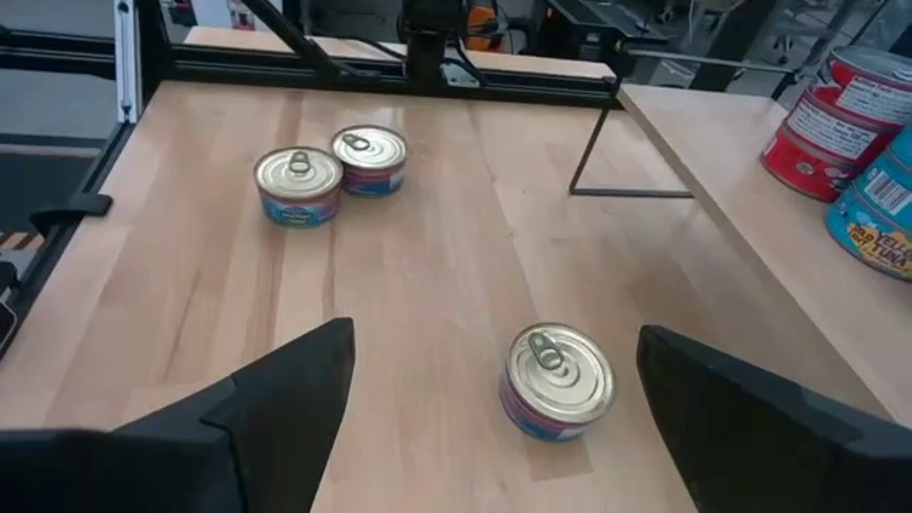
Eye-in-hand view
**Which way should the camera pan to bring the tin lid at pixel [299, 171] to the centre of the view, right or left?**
Left.

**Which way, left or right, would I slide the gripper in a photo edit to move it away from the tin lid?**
Right.

